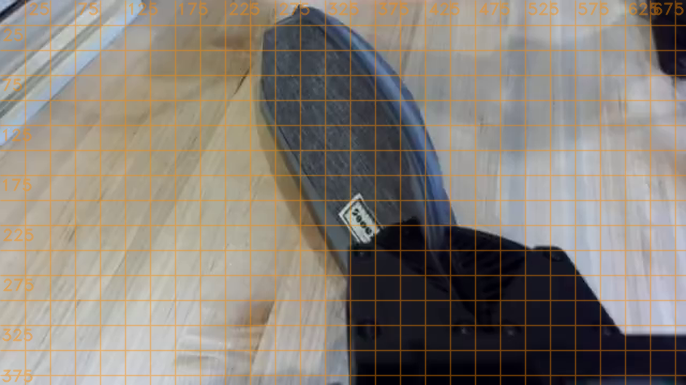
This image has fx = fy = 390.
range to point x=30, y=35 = 31.0 cm
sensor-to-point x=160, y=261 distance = 26.4 cm
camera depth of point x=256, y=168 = 30.0 cm
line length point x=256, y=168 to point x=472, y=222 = 16.7 cm
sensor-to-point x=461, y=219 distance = 29.1 cm
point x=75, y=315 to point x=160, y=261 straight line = 5.8 cm
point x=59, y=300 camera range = 25.0 cm
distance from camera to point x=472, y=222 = 29.0 cm
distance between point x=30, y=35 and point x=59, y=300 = 21.4 cm
